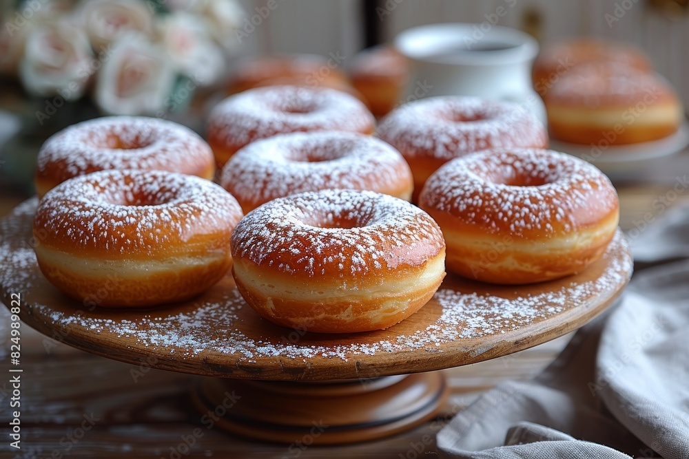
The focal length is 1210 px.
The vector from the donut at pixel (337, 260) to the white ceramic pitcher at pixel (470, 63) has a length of 266 millimetres.
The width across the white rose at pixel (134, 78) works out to 54 millimetres.
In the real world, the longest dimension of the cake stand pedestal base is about 120 millimetres.
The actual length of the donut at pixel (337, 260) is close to 91 millimetres.
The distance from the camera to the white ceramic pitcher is 748 millimetres.
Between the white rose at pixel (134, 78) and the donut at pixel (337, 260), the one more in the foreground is the donut.
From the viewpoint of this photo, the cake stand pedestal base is 592 millimetres away.
